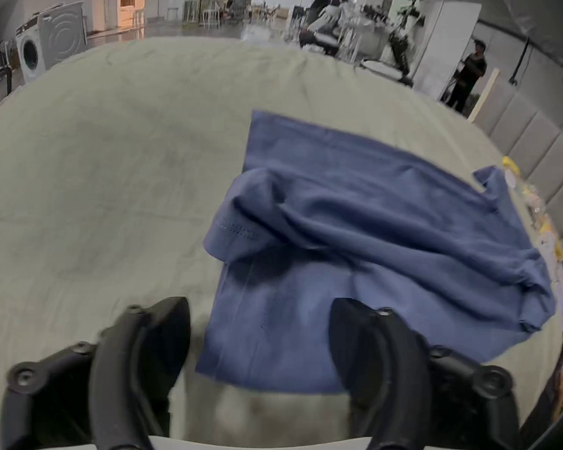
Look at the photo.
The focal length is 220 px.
### Of the point at (134, 229) and the point at (424, 142), which is a longer way from the camera? Tell me briefly.
I think the point at (424, 142).

### What's the depth of the point at (326, 90) in this frame? Tell me briefly.
The point at (326, 90) sits about 14.0 inches away.

### How far away does the point at (267, 32) sit from the point where this was shot? Tell me briefly.
138.2 inches.

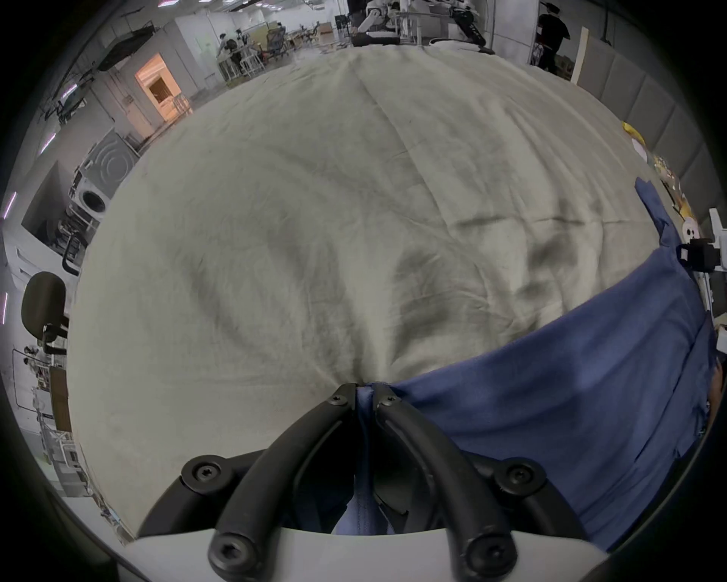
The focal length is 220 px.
### Of the point at (504, 164) and the point at (241, 191), which is a longer way from the camera? Tell me briefly.
I think the point at (241, 191).

### What's the depth of the point at (334, 191) in this frame? Tell me briefly.
The point at (334, 191) sits about 5.2 inches away.

### How far away does the point at (416, 111) sit from the point where this was shot? Tell me briefly.
6.2 inches.

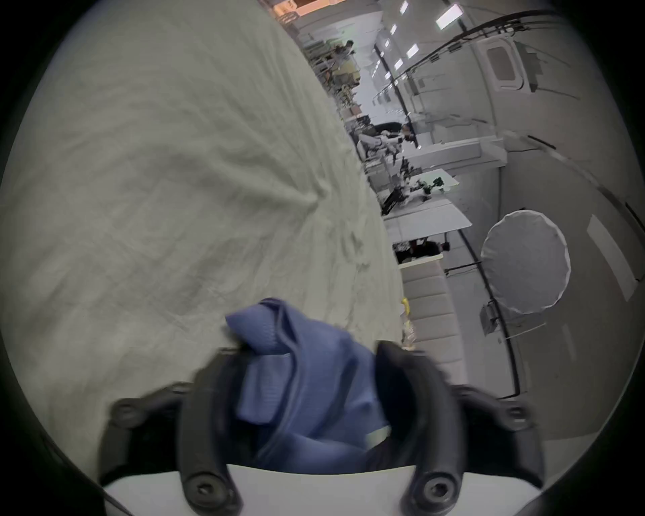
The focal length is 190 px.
### Of the point at (420, 163) and the point at (444, 220), which is a longer way from the camera? Tell me briefly.
I think the point at (420, 163).

### What's the depth of the point at (431, 333) in this frame? Tell me briefly.
The point at (431, 333) sits about 39.4 inches away.

### How far away does the point at (391, 229) sit from the point where this was shot? Tell me briefly.
131.9 inches.

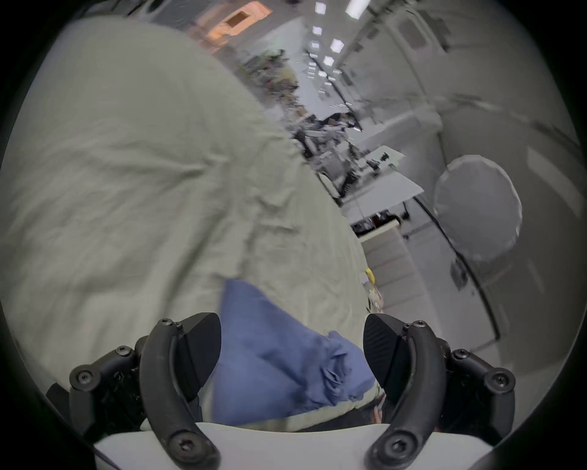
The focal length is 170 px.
### Of the point at (368, 162) and the point at (391, 153), which is a longer way from the camera? Tell me briefly.
I think the point at (391, 153).

### What's the depth of the point at (357, 276) in this frame? Tell me briefly.
The point at (357, 276) sits about 32.4 inches away.

### How far away does the point at (394, 305) sit from the point where this was shot? Tell me briefly.
35.8 inches.

